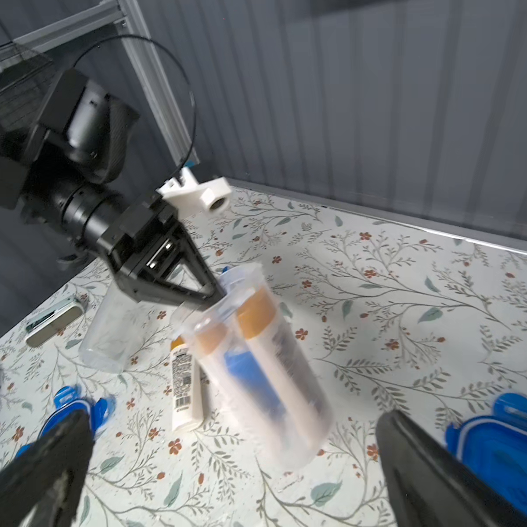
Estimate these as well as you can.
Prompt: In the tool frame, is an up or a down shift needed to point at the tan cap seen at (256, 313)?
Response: Down

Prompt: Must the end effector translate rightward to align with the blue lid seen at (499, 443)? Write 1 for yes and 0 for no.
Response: 1

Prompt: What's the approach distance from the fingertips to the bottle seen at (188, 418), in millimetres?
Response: 165 millimetres

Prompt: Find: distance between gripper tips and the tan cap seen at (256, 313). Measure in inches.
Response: 4.6 inches

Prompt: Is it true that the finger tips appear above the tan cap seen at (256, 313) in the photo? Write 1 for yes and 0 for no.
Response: 0

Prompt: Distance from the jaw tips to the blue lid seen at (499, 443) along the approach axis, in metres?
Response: 0.109 metres

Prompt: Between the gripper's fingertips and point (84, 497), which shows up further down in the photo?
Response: Point (84, 497)

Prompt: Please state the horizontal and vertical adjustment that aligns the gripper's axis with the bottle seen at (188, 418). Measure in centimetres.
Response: Left: 5.9 centimetres; down: 21.7 centimetres

